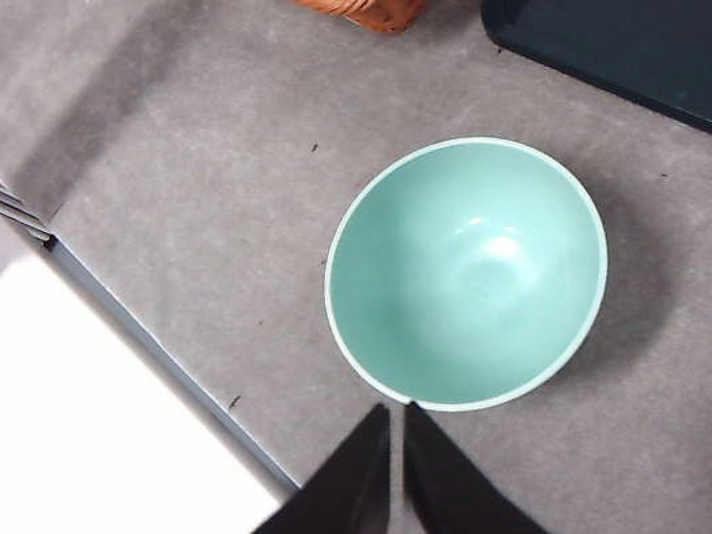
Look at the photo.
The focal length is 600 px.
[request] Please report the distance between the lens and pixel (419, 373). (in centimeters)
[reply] 25.8
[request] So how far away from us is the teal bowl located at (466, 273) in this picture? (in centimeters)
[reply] 29.8
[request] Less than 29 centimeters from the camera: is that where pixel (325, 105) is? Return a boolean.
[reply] false
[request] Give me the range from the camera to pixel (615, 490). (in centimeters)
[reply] 24.5
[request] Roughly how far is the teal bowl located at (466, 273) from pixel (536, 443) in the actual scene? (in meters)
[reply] 0.087
